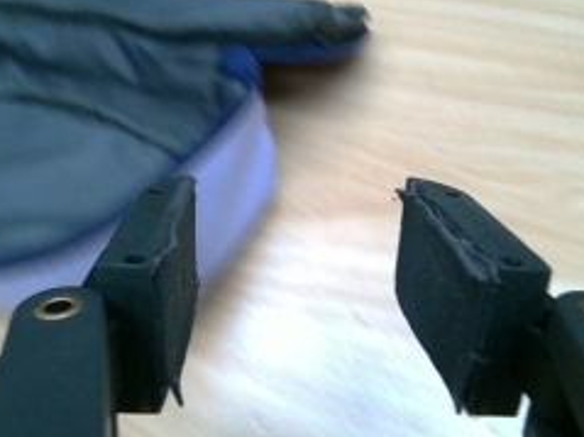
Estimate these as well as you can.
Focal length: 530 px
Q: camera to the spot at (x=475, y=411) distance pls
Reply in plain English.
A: The camera's distance to the spot at (x=475, y=411) comes out to 8.3 cm.
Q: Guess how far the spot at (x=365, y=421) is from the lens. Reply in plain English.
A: The spot at (x=365, y=421) lies at roughly 14.4 cm from the camera.
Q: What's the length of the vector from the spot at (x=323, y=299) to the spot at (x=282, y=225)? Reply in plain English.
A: Straight-line distance, the spot at (x=323, y=299) to the spot at (x=282, y=225): 3.3 cm.
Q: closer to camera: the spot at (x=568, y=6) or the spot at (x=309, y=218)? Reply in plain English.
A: Comparing the spot at (x=568, y=6) with the spot at (x=309, y=218), the nearer to the camera is the spot at (x=309, y=218).
